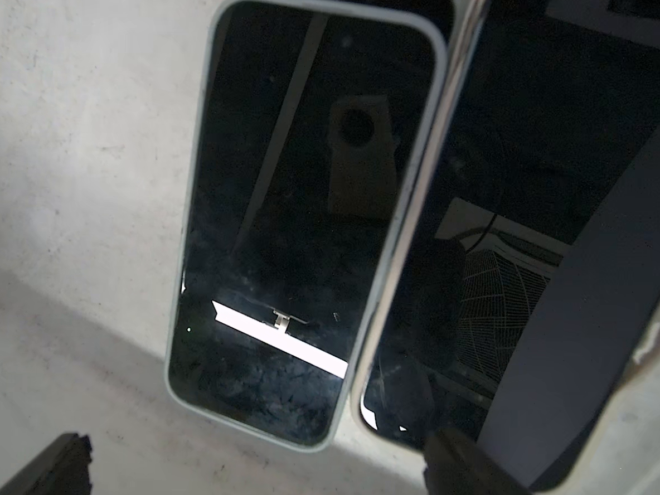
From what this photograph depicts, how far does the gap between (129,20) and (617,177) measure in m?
0.177

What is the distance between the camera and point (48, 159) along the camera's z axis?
15.2 cm

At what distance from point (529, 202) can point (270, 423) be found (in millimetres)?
121

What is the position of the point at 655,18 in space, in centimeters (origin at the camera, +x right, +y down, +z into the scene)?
(8.7, -5.9, 12.2)

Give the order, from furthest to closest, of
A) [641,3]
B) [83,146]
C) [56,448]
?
[83,146], [641,3], [56,448]

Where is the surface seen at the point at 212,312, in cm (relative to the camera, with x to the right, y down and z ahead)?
(-4.9, 2.5, 14.8)

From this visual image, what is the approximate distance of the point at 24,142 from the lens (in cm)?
15.1

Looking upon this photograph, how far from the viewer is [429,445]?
9.9 cm

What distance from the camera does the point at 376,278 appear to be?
140 mm

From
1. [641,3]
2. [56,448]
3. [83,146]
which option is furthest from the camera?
[83,146]

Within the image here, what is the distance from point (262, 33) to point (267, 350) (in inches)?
4.30

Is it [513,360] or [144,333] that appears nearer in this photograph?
[513,360]

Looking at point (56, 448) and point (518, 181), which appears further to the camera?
point (518, 181)

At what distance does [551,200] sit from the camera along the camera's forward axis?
133mm

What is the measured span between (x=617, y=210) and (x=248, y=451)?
16.5 cm

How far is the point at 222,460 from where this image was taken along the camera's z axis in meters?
0.173

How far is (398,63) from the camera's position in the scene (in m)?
0.124

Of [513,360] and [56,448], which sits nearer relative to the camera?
[56,448]

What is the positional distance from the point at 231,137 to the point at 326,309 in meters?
0.069

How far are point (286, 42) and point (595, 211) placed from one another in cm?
10.8

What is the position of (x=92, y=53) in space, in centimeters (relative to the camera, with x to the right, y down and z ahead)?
(-10.1, -7.7, 14.1)

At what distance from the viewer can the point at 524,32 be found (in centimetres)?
12.4

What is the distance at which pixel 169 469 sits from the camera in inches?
6.35
